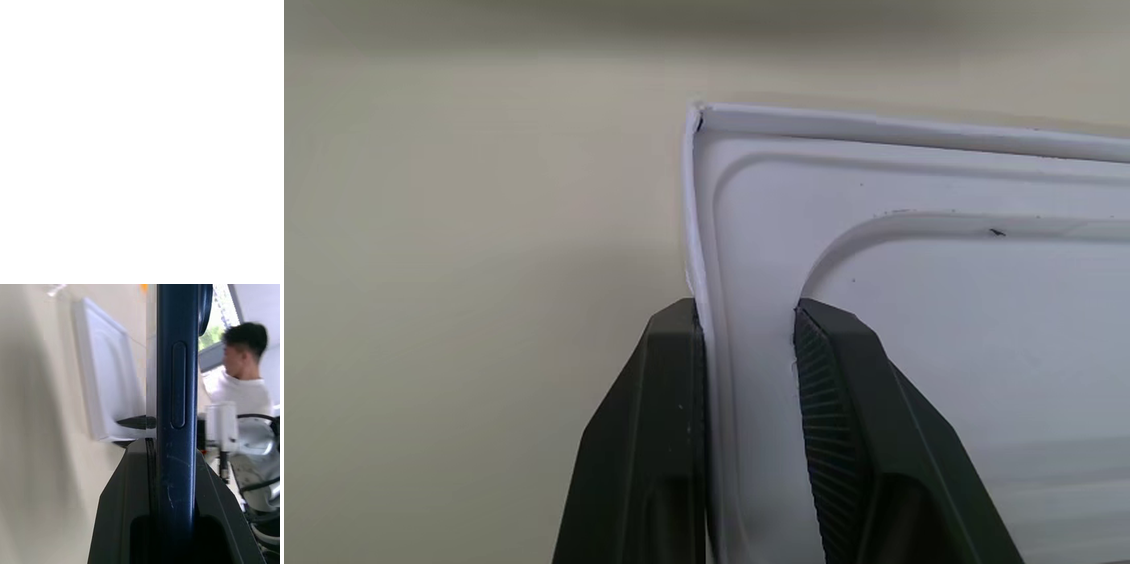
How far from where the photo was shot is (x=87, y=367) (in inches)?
10.11

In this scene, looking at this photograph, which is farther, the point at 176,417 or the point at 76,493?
the point at 76,493

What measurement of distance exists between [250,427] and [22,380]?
26.5 cm

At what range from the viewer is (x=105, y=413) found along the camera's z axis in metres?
0.26

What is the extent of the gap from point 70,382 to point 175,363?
0.615ft

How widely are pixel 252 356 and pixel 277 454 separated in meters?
0.83

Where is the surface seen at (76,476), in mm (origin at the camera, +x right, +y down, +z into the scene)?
(-55, 46, 197)

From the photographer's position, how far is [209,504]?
0.06m

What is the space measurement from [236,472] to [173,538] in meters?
0.27

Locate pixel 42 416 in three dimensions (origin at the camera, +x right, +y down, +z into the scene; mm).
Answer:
(-80, -6, 186)

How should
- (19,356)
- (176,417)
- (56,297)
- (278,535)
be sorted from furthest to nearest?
(278,535) > (56,297) > (19,356) > (176,417)

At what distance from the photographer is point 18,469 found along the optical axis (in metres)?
0.15

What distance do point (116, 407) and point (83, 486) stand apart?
11.4 centimetres

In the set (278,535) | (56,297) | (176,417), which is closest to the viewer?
(176,417)

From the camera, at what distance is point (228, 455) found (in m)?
0.23

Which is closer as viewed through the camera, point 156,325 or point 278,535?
point 156,325

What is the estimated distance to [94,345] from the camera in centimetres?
27.8

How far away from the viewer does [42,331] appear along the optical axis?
0.21 m

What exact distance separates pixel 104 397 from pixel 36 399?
9.1 cm

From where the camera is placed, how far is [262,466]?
11.07 inches

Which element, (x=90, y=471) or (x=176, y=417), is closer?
(x=176, y=417)

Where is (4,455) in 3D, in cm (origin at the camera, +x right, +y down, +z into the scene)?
(-8.8, 2.0, 14.7)

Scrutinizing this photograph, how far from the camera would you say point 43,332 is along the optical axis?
21.5cm
